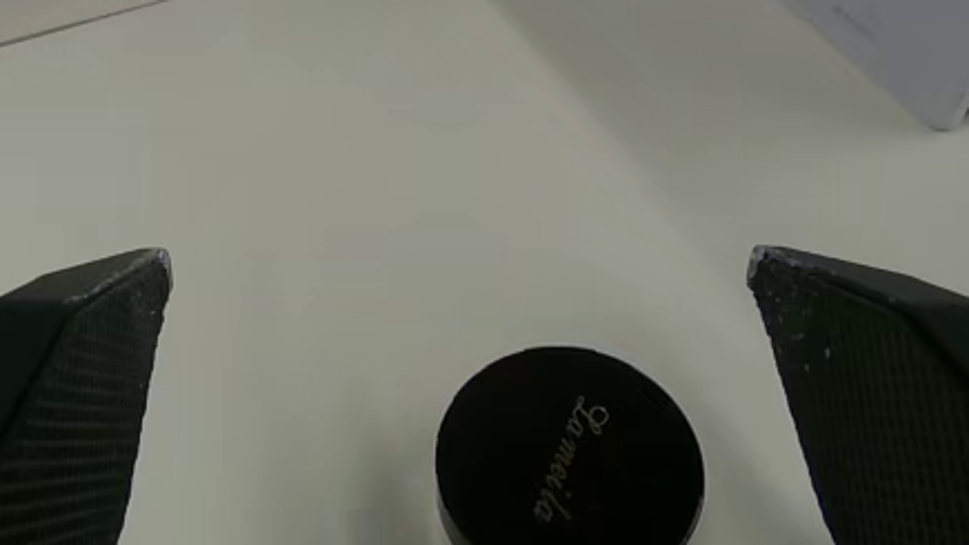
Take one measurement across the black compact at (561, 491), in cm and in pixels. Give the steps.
True size ≈ 4.8 cm
Endpoints: (438, 491), (703, 491)
Size in pixels = 703 − 438 = 265 px
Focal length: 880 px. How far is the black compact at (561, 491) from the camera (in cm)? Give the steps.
Depth = focal length × true size ÷ size in pixels = 880 × 4.8 ÷ 265 = 15.9 cm
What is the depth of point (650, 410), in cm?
16.7
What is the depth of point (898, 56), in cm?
26.1
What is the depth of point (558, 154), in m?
0.257
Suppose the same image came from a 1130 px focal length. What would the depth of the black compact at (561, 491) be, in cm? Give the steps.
Depth = focal length × true size ÷ size in pixels = 1130 × 4.8 ÷ 265 = 20.5 cm
